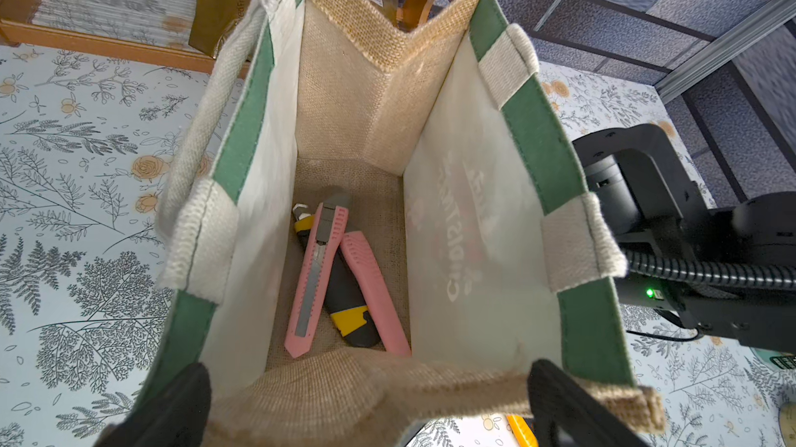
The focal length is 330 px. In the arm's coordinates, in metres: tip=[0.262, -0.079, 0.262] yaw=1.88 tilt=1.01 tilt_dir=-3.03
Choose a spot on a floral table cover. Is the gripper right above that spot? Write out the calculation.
Floral table cover: at (29, 308)
Where the gripper would land: (287, 382)
Gap right in the picture ≈ -0.217 m
Gap up in the picture ≈ 0.051 m
Picture right, in the arm's axes = (cos(yaw), sin(yaw)) = (cos(1.88), sin(1.88)) = (-0.304, 0.953)
Picture up, in the arm's axes = (-sin(yaw), cos(yaw)) = (-0.953, -0.304)
Move = gap right × picture right + gap up × picture up = -0.217 × (-0.304, 0.953) + 0.051 × (-0.953, -0.304) = (0.017, -0.222) m
Target = tip + move = (0.262, -0.079) + (0.017, -0.222) = (0.279, -0.301) m
Length of the move = √(0.017² + (-0.222)²) = 0.223 m
Lined up (within 0.02 m)? 0.223 ≥ 0.02, so no
